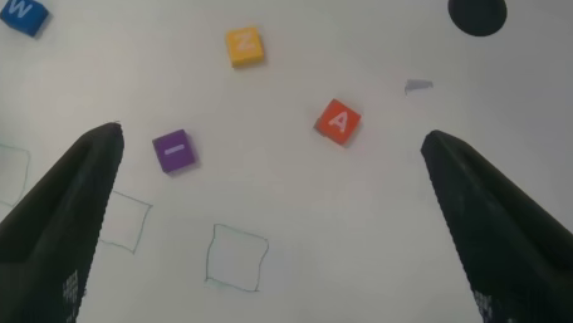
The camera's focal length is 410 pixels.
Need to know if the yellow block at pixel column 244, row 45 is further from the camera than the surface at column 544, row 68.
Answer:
nope
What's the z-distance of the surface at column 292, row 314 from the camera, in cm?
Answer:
I'd say 35.5 centimetres.
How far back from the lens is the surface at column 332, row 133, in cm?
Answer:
About 37.0 centimetres from the camera.
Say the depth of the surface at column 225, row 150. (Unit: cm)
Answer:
I'd say 36.7 centimetres.
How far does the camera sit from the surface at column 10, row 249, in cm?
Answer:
Roughly 7.8 centimetres from the viewpoint.
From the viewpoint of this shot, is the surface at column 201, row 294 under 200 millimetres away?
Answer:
nope
